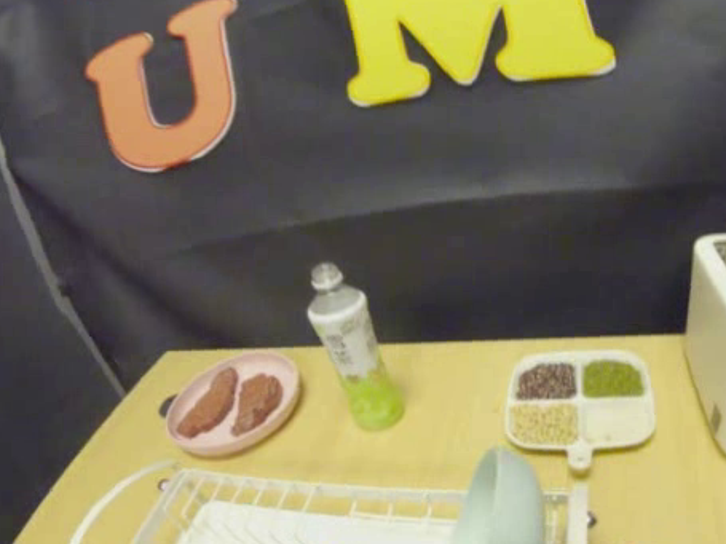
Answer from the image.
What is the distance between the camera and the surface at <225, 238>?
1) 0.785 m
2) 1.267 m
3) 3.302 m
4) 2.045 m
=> 1
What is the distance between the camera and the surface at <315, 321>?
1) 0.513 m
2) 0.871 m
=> 1
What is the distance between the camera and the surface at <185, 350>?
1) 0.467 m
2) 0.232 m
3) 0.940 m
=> 3
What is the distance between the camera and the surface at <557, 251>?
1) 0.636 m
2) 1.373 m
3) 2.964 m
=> 1
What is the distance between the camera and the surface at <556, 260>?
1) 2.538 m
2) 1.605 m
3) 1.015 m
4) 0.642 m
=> 4
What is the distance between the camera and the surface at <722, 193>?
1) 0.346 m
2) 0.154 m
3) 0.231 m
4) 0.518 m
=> 4
